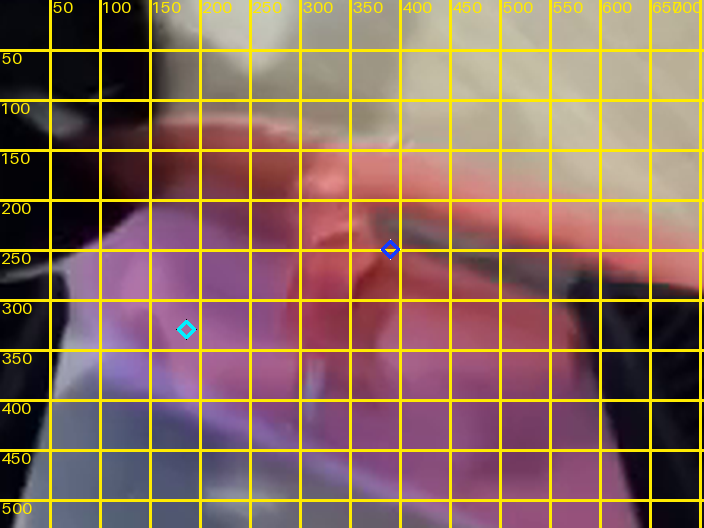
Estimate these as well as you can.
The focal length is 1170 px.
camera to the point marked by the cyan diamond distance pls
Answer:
That's 26.0 cm.
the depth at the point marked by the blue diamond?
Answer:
Roughly 23.0 cm from the viewpoint.
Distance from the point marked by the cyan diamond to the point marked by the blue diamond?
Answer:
Roughly 5.6 cm.
